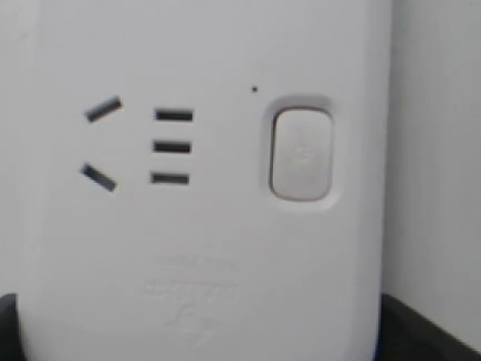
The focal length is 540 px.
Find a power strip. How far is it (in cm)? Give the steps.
Location: (201, 277)
Edge pixels: (36, 181), (383, 196)
Size in pixels = √((383 − 36)² + (196 − 181)²) = 347 px
Physical size ≈ 6.7 cm
Depth = focal length × physical size ÷ size in pixels = 540 × 6.7 ÷ 347 = 10.4 cm
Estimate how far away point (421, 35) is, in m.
0.129
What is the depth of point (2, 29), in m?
0.139
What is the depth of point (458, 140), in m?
0.127
